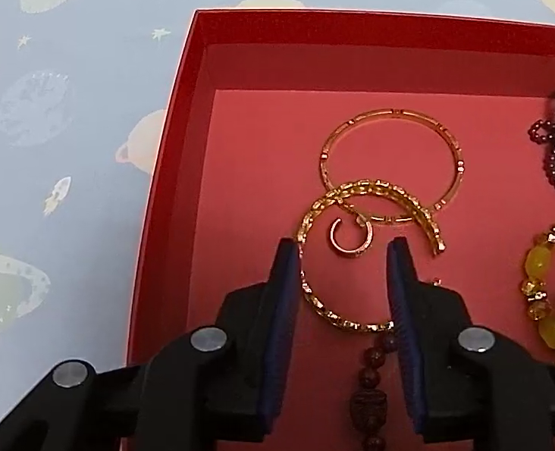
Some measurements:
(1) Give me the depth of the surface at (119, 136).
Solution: 20.8 cm.
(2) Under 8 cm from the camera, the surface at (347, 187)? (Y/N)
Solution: N.
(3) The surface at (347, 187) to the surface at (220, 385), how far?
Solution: 11.9 cm.
